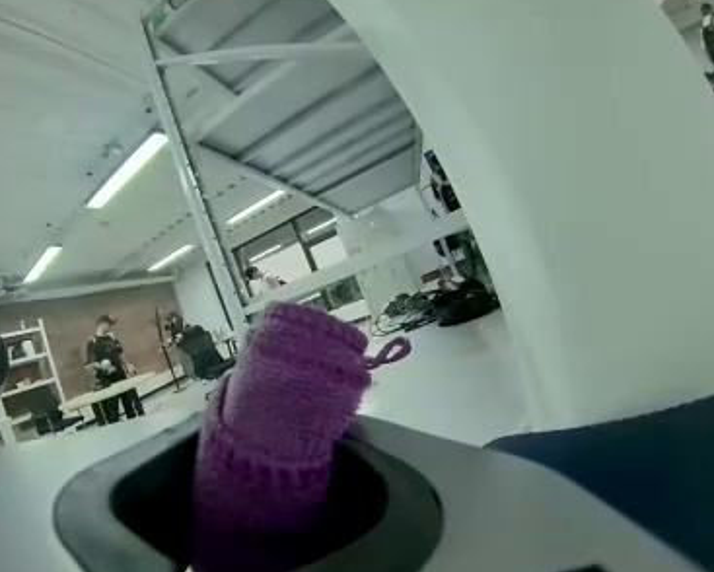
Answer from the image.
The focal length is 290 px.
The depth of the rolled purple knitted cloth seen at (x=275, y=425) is 0.2 feet.
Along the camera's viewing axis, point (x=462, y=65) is 0.7 feet out.
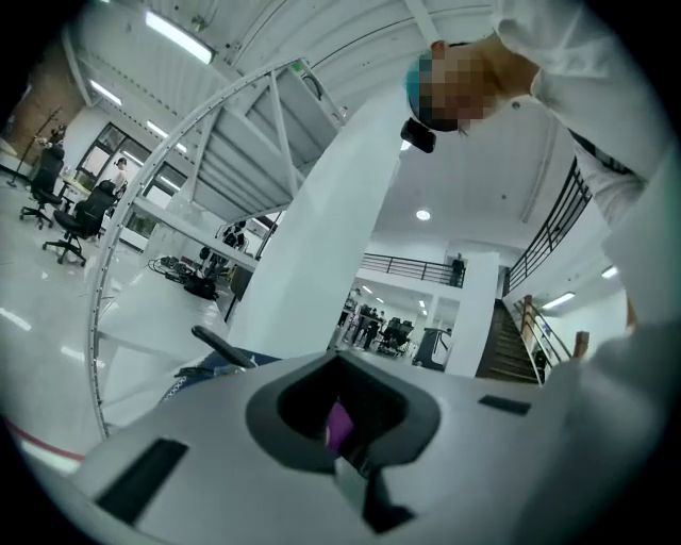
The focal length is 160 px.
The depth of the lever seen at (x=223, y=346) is 0.4 feet.
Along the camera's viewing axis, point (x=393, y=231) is 20.5 feet out.
